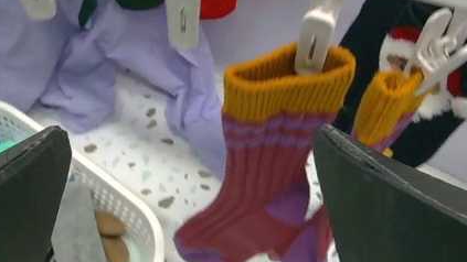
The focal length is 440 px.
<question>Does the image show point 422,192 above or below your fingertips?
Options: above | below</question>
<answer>below</answer>
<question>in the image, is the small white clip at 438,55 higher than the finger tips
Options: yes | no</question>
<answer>yes</answer>
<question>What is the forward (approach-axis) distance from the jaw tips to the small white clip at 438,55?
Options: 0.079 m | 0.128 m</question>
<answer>0.079 m</answer>
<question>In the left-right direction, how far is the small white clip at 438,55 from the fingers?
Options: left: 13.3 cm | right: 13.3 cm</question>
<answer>right: 13.3 cm</answer>
